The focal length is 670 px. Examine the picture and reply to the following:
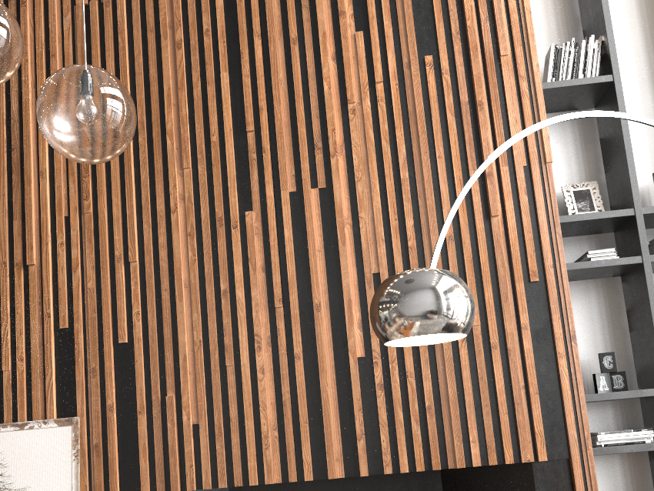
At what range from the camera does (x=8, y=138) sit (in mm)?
4099

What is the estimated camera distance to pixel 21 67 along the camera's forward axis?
4.17m

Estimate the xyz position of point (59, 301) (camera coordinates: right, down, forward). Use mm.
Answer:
(-1515, 316, 3790)

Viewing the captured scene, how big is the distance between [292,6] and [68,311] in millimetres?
2196

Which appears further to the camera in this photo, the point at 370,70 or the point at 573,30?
the point at 573,30

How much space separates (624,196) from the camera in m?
4.04

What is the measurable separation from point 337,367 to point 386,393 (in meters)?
0.30

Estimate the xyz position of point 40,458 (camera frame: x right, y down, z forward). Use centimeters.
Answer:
(-156, 115, 351)

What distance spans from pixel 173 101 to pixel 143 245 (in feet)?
2.87

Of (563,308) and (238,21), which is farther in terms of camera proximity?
(238,21)

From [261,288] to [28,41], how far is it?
6.83 feet

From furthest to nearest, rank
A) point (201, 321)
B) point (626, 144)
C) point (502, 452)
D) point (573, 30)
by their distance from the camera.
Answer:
point (573, 30) → point (626, 144) → point (201, 321) → point (502, 452)

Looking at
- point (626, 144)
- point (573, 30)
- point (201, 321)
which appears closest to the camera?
point (201, 321)

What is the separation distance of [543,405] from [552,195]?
1.15 meters

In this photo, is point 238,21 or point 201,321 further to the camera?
point 238,21

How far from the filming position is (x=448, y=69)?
4.02m

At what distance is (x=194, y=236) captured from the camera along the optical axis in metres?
3.84

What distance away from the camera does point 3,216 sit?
13.0 feet

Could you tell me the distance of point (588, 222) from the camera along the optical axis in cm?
397

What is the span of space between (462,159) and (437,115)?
0.97 feet

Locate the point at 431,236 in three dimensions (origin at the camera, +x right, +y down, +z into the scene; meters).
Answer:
(0.57, -0.04, 3.75)

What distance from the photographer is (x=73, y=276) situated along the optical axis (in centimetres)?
382

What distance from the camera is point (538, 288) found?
3668 millimetres
